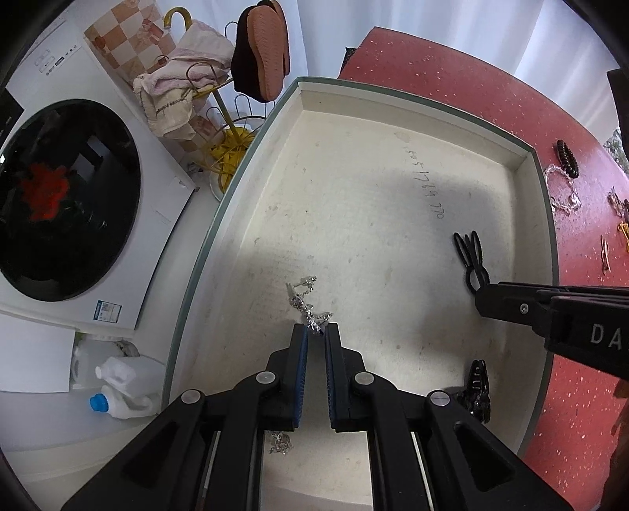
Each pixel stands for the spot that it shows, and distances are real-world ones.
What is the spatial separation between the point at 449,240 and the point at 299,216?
0.097 metres

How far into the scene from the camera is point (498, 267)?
13.1 centimetres

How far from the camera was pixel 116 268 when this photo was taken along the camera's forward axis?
538 millimetres

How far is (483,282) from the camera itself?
0.127 m

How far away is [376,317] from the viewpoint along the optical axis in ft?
0.426

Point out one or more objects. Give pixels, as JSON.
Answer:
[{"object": "silver chain", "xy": [297, 302]}]

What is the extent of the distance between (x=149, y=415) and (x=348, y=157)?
90.9 centimetres

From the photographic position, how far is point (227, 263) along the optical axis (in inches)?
5.41

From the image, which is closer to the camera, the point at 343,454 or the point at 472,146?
the point at 343,454

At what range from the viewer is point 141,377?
0.536 m

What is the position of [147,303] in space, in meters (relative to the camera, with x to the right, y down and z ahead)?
(-0.615, 0.125, 0.721)

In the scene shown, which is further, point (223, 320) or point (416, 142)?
point (416, 142)

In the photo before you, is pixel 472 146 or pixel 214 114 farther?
pixel 214 114

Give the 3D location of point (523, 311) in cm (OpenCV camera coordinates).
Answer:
(10.1, 2.1, 8.6)

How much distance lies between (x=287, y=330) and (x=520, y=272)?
0.541 feet

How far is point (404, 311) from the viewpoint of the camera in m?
0.129

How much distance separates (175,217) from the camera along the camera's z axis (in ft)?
2.482

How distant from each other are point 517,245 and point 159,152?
822 mm
